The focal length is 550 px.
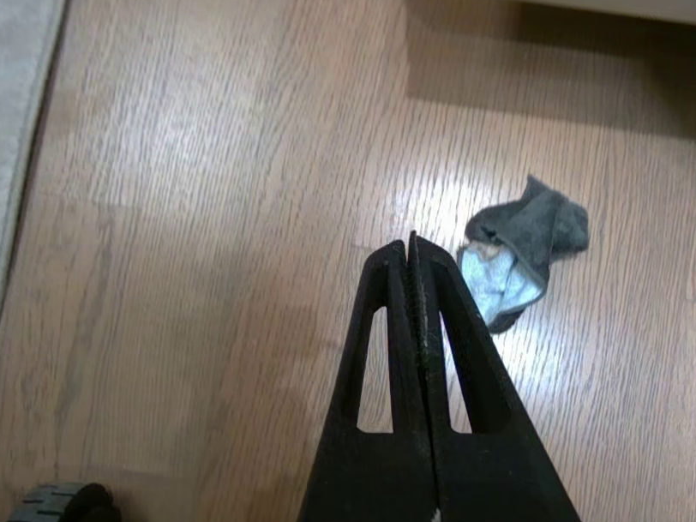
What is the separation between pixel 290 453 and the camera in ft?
1.999

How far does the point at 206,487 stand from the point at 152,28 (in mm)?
541

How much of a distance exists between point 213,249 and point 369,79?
269 millimetres

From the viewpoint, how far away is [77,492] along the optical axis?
0.544 meters

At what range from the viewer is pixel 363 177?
0.641 m

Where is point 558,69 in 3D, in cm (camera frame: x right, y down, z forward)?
(24.6, -22.4, 64.5)

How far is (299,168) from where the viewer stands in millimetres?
646

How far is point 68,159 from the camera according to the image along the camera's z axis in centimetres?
66.6

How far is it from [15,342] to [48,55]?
343 mm

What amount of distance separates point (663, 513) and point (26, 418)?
0.718 metres

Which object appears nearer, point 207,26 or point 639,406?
point 639,406

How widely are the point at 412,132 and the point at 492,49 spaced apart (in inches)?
5.42

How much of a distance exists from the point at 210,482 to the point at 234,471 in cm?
3.0

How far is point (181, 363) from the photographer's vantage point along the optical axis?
0.629 m

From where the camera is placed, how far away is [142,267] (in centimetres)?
64.5

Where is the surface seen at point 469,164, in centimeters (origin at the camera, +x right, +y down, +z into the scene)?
(13.9, -11.2, 63.5)

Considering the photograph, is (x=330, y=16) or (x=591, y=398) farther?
(x=330, y=16)

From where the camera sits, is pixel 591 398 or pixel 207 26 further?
pixel 207 26

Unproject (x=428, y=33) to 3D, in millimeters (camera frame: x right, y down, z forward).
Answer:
(95, -270, 658)

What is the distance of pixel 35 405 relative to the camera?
635 millimetres

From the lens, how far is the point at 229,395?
62.1cm
